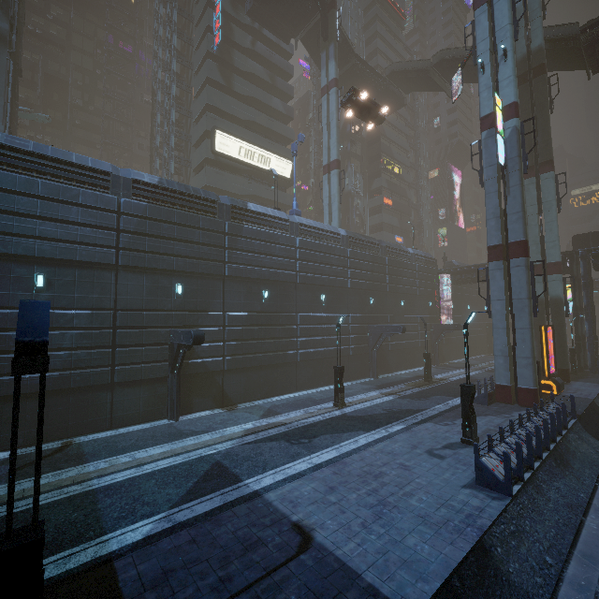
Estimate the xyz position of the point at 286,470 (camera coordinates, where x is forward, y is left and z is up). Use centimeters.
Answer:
(1072, 45, -611)

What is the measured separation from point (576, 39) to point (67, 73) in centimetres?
6518

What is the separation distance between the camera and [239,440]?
1349 centimetres

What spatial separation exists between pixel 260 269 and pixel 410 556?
17166mm

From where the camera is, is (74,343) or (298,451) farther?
(74,343)

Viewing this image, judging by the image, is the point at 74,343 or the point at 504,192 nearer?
the point at 74,343

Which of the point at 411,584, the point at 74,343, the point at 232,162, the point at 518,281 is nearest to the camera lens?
the point at 411,584

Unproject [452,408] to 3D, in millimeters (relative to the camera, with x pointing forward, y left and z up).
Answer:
(18062, -9229, -6576)

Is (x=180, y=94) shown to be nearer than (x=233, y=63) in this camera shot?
No

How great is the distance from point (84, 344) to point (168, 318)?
4.03 m

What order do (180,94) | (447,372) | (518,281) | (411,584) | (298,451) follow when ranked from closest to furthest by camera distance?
1. (411,584)
2. (298,451)
3. (518,281)
4. (447,372)
5. (180,94)

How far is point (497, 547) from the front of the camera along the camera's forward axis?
7496 millimetres

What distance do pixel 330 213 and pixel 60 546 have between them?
99.8 ft

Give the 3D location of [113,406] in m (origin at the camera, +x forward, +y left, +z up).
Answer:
(15.14, 9.39, -5.42)

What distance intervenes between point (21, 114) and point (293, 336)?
152 ft

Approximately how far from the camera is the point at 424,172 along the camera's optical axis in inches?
2525

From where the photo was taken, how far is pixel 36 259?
13.6 metres

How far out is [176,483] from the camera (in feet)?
32.5

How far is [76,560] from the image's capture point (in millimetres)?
6730

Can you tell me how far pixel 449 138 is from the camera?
67.8 meters

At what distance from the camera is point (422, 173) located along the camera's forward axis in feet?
209

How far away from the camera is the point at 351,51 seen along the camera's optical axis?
123ft

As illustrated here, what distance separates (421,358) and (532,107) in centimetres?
2640
